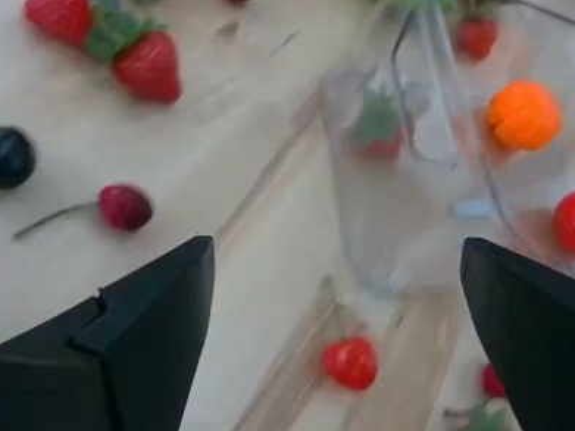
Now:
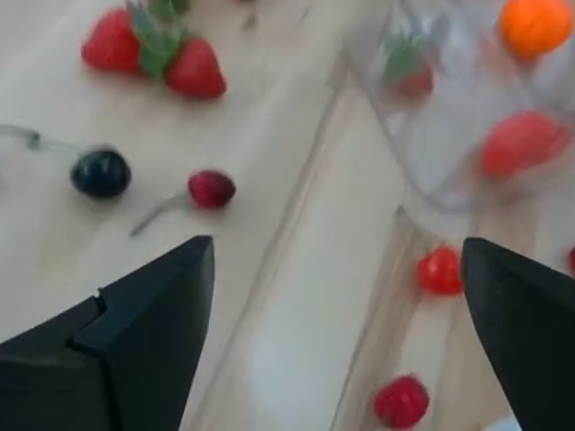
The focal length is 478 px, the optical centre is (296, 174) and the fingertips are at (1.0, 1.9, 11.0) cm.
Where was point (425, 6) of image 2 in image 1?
[414, 70]
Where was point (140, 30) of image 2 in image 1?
[99, 4]
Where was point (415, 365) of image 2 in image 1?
out of view
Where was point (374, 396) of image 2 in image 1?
out of view
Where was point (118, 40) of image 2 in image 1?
[68, 8]
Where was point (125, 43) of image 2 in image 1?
[76, 14]
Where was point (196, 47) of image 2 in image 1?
[157, 43]
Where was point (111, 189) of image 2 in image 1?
[4, 177]
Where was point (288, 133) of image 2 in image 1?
[233, 164]
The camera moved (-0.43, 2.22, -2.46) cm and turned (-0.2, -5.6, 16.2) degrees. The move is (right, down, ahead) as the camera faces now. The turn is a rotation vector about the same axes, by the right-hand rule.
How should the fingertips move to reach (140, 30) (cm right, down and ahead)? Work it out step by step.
Same point in image 1: (99, 4)
Lens distortion: small
Corrected for the turn = (99, 4) rotated by (0.2, 5.6, -16.2) degrees = (113, 62)
Parallax in y = 62 - 30 = 32 px
Pixels from centre = 62 - 174 = -112 px
Depth = (focal length * move down - pixels from centre * move ahead) / parallax = (478 * 2.22 - (-112) * (-2.46)) / 32 = (1061.16 - 275.52) / 32 = 785.64 / 32 = 24.6 cm
Right of the camera = (x - centre x) * depth / focal length = (140 - 296) * 24.6 / 478 = -8.0 cm
Down from the camera = (y - centre y) * depth / focal length = (30 - 174) * 24.6 / 478 = -7.4 cm
From the fingertips = (right, down, depth) - fingertips = (-8.0, -7.4, 24.6) - (1.0, 1.9, 11.0) = (-9.0, -9.3, 13.6) cm
Would the fingertips close on that exact spot? no
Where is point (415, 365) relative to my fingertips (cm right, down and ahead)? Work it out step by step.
Same point in image 1: out of view, so can't triangulate
Estimated depth ≈ 21.7 cm
Right of the camera = (x - centre x) * depth / focal length = (415 - 296) * 21.7 / 478 = 5.4 cm
Down from the camera = (y - centre y) * depth / focal length = (365 - 174) * 21.7 / 478 = 8.7 cm
From the fingertips = (right, down, depth) - fingertips = (5.4, 8.7, 21.7) - (1.0, 1.9, 11.0) = (4.4, 6.8, 10.7) cm
Would the fingertips close on that exact spot? no
